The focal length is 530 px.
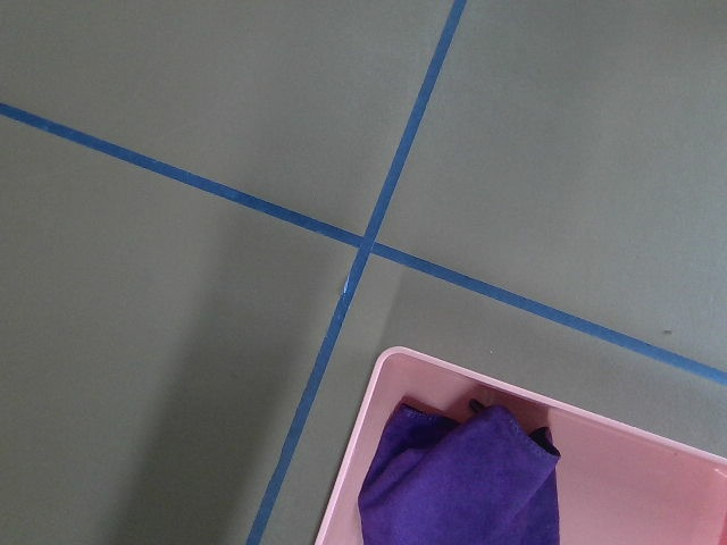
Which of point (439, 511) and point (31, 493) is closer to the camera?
point (439, 511)

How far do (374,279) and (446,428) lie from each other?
0.434ft

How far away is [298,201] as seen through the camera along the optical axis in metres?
0.442

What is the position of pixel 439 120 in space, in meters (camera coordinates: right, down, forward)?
(0.063, -0.128, 0.450)

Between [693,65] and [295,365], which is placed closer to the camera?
[295,365]

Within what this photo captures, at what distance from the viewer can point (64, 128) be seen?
444 millimetres

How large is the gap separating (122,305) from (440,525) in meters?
0.304

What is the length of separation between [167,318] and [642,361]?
0.393 metres

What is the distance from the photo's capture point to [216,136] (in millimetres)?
445

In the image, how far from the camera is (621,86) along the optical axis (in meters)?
0.456

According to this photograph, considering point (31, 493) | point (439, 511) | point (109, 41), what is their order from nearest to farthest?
point (439, 511) < point (31, 493) < point (109, 41)

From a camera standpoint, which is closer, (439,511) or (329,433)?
(439,511)

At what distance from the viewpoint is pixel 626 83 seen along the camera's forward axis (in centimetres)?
45.6

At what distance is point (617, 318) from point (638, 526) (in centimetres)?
16.6

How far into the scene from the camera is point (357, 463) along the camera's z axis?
418mm

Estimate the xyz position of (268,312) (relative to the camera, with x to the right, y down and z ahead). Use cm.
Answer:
(-7.9, 3.5, 43.3)

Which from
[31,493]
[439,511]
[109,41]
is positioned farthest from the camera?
[109,41]

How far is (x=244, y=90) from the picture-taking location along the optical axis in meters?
0.449

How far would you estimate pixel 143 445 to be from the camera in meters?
0.422

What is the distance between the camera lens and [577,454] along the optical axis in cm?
42.4

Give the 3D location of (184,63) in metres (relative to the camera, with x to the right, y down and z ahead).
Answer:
(-0.155, -0.179, 0.451)

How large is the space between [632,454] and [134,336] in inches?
16.36

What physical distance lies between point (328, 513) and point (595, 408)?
23.1 centimetres
